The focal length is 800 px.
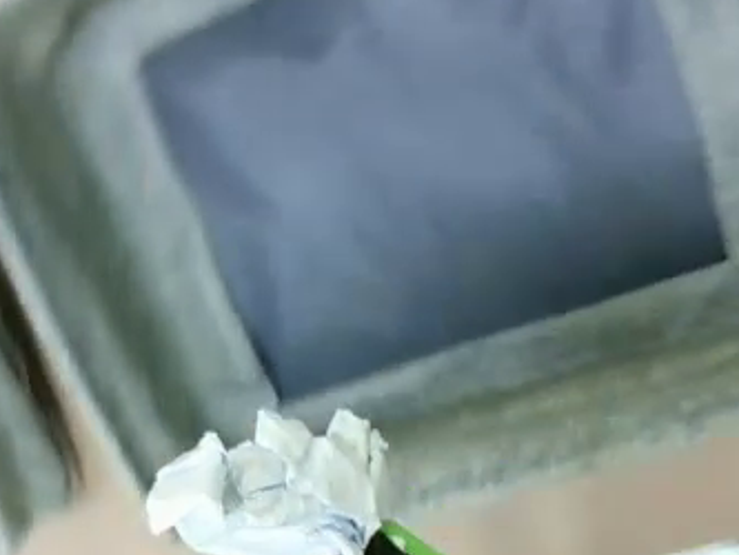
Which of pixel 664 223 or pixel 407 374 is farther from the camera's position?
pixel 407 374

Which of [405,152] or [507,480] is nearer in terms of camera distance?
[507,480]

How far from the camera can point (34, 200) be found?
28.7cm

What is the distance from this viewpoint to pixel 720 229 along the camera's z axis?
12.13 inches

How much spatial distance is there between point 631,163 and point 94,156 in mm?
219

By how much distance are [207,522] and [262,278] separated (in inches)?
8.50

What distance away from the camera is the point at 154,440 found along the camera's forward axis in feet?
1.017

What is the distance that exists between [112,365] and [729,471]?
27.4 centimetres

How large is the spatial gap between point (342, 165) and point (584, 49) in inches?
4.20

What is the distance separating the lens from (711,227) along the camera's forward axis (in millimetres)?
309

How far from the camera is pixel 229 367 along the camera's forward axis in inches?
13.79

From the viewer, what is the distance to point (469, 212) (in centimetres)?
32.3

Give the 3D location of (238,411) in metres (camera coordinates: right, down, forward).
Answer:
(-0.058, 0.059, 0.353)

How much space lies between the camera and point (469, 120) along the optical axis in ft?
1.029

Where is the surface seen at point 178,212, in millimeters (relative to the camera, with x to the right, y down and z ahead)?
(-81, -28, 338)

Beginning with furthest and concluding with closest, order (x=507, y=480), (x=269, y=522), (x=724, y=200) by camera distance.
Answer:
(x=724, y=200) > (x=507, y=480) > (x=269, y=522)

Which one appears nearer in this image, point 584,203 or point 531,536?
point 584,203

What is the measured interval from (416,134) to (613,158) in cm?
7.9

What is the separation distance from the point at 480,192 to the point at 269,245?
0.090 m

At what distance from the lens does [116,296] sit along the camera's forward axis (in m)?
0.323

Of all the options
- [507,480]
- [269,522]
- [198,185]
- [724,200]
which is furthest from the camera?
[198,185]

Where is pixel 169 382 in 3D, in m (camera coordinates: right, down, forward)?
(-0.085, 0.044, 0.337)

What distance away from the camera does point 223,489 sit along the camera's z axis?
0.439 ft
